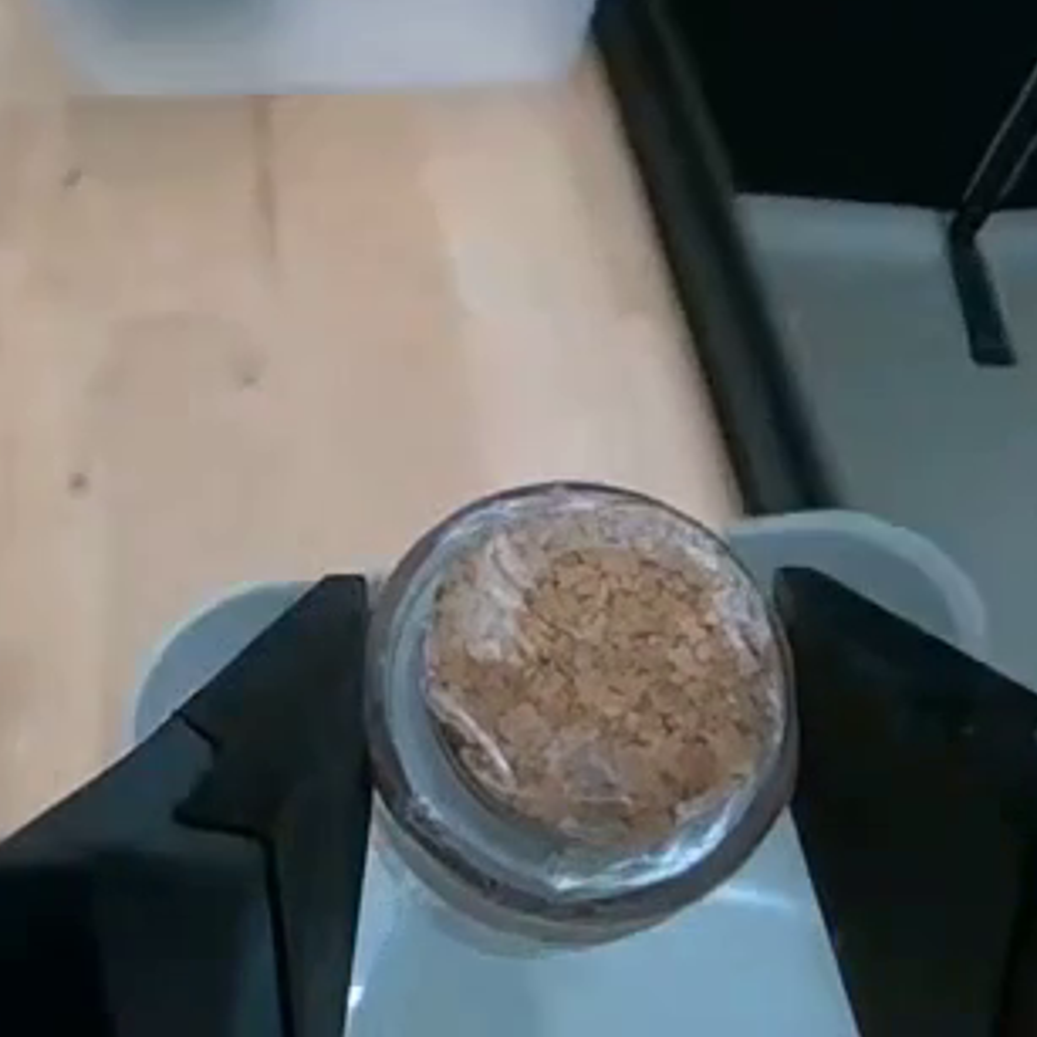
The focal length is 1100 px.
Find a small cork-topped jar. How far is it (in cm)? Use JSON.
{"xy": [582, 700], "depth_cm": 8.7}
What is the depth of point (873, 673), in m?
0.082
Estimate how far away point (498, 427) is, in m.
0.296
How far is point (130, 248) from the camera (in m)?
0.325
